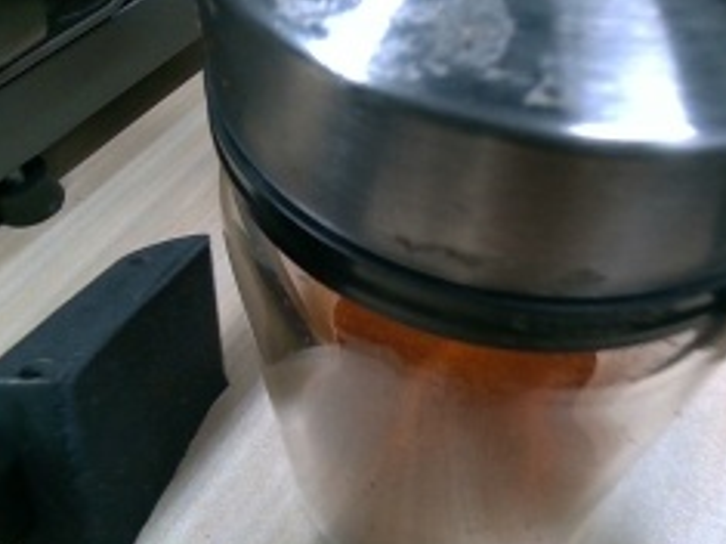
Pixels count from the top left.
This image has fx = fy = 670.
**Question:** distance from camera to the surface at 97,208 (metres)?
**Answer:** 0.142 metres

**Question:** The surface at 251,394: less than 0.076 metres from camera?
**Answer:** no

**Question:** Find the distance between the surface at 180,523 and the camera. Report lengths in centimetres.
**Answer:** 10.1 centimetres

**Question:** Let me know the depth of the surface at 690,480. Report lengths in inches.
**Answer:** 4.1 inches

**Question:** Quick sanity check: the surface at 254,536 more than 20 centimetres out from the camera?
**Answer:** no

